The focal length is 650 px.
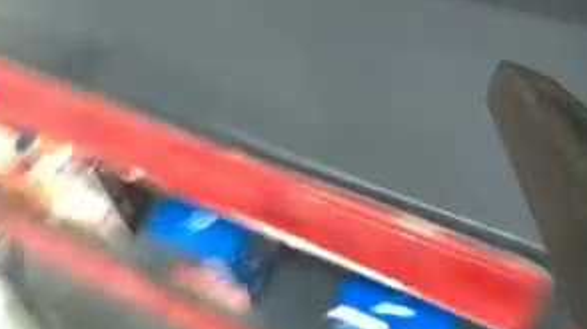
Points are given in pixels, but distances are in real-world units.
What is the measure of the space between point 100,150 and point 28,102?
0.197ft

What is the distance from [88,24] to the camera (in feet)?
1.323

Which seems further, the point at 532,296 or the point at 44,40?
the point at 44,40

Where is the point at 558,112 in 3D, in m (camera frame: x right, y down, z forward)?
(0.042, -0.009, 0.113)

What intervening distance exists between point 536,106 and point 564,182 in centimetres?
1.4

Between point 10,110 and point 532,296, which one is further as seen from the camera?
point 10,110

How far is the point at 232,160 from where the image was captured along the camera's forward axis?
34.7 centimetres

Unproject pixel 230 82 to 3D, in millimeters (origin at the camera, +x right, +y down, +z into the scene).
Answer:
(-37, -47, 368)

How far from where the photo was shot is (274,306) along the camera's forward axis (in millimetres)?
690

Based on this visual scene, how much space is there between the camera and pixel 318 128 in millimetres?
347

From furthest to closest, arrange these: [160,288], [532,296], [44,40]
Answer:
[160,288] → [44,40] → [532,296]

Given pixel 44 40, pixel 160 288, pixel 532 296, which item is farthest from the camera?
pixel 160 288

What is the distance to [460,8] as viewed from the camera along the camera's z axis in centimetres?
37.7

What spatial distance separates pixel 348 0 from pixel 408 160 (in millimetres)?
113

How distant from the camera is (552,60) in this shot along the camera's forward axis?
352 mm

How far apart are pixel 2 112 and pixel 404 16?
0.261 meters

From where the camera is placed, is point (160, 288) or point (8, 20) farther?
point (160, 288)

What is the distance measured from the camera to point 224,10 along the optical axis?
398 millimetres

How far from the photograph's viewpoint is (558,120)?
0.112 meters

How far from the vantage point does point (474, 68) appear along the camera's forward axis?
1.166 ft

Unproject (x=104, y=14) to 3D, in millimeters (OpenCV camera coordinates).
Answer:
(-123, -97, 406)

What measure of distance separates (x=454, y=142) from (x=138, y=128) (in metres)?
0.168

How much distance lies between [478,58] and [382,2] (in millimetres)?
65
